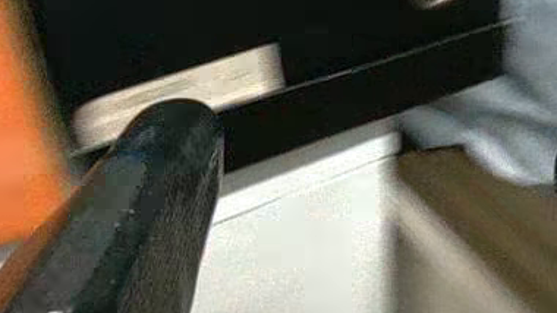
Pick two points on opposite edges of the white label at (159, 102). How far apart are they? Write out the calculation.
True span ≈ 9.3 cm
Endpoints: (76, 128), (280, 66)
Span in the image = √((280 - 76)² + (128 - 66)²) = 213 px
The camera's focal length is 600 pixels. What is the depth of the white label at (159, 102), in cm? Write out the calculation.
Depth = focal length · true span / span in the image = 600 · 9.3 / 213 = 26.2 cm
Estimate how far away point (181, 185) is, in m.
0.076
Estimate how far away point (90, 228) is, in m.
0.063
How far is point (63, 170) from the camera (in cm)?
25.5
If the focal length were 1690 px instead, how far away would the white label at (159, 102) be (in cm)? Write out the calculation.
Depth = focal length · true span / span in the image = 1690 · 9.3 / 213 = 73.8 cm
